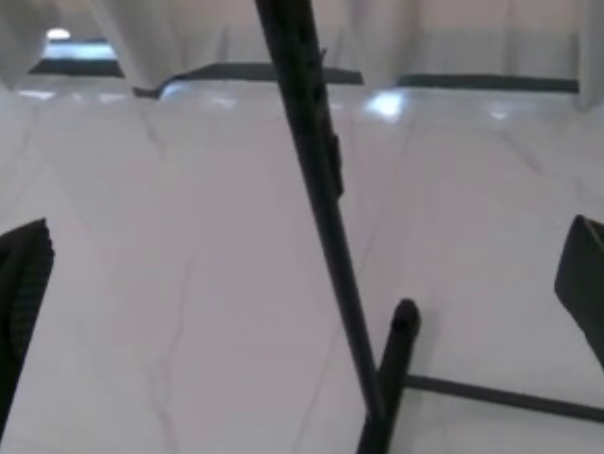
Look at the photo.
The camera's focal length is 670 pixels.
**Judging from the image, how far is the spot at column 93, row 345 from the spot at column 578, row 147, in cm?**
~90.7 centimetres.

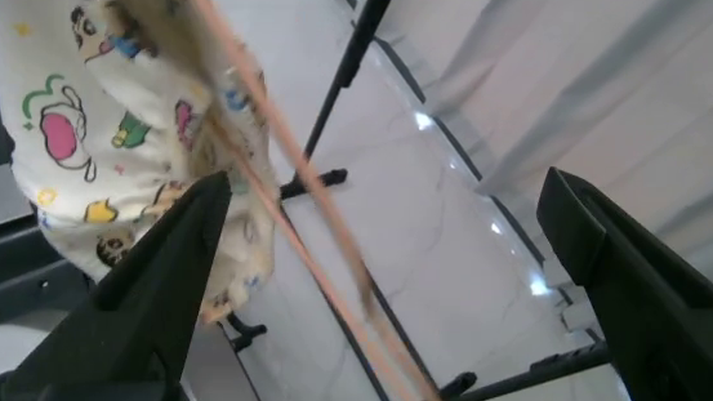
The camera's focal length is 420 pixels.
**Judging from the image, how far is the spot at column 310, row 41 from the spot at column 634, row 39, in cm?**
~114.7 centimetres.

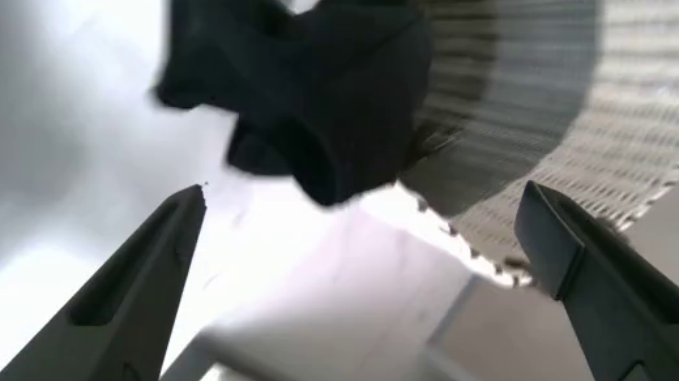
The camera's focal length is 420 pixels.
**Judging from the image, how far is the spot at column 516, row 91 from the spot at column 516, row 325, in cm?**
~57.9 centimetres.

